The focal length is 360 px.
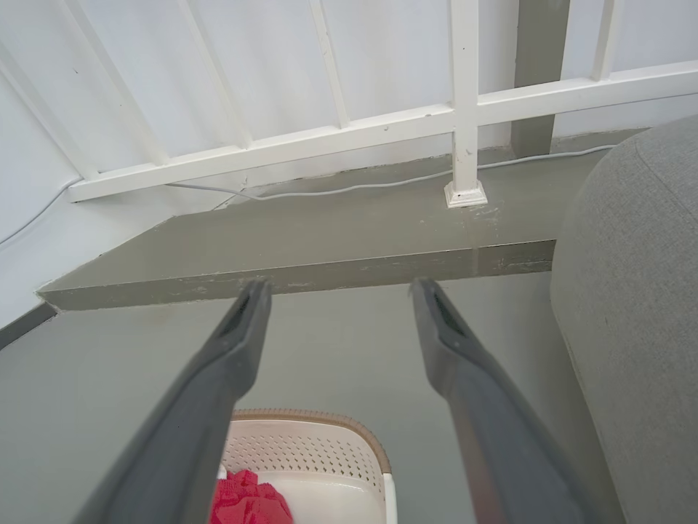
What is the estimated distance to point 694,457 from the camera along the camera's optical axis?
8.34 inches

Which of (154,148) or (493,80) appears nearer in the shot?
(154,148)

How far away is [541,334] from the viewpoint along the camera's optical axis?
552 mm

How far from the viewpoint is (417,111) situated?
61.8cm

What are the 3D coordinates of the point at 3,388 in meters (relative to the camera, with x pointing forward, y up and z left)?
(0.713, -0.279, 0.757)

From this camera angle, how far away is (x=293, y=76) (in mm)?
810

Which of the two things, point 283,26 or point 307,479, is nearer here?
point 307,479

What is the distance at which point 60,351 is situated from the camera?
760mm

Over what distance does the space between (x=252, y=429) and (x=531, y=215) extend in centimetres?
56.1

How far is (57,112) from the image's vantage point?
2.232 ft

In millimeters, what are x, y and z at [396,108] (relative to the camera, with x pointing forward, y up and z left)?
(843, 361, -111)

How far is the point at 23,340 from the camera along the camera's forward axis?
81.9cm

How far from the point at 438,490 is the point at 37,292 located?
98.2 cm

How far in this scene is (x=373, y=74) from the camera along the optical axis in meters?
0.799

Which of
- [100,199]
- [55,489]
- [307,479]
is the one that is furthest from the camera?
[100,199]

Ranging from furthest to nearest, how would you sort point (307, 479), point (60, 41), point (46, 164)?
1. point (46, 164)
2. point (60, 41)
3. point (307, 479)

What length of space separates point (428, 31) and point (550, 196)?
1.359 feet

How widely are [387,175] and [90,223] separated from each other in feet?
2.406

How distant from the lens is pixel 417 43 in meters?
0.753

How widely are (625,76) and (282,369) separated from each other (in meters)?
0.709

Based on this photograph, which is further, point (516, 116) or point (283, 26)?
point (283, 26)

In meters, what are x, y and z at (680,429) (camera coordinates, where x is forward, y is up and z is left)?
(0.224, -0.104, -0.207)

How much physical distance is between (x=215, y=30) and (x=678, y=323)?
35.48 inches
